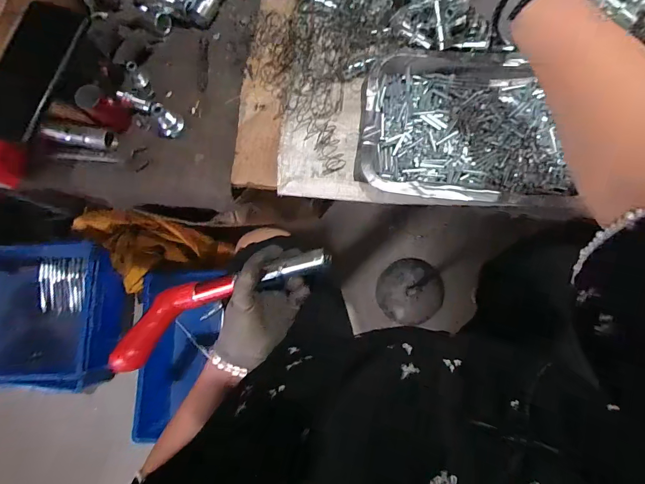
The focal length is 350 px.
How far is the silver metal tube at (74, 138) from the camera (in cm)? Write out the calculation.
Opposite edges: (39, 132), (117, 143)
Actual size parallel to the image plane ≈ 9.9 cm
Size in pixels = √((117 - 39)² + (143 - 132)²) = 79 px
Distance from the camera = focal length × actual size / size in pixels = 350 × 9.9 / 79 = 43.9 cm
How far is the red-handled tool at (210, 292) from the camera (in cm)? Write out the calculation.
Opposite edges: (108, 365), (324, 249)
Actual size parallel to the image plane ≈ 29.9 cm
Size in pixels = √((324 - 108)² + (365 - 249)²) = 245 px
Distance from the camera = focal length × actual size / size in pixels = 350 × 29.9 / 245 = 42.7 cm
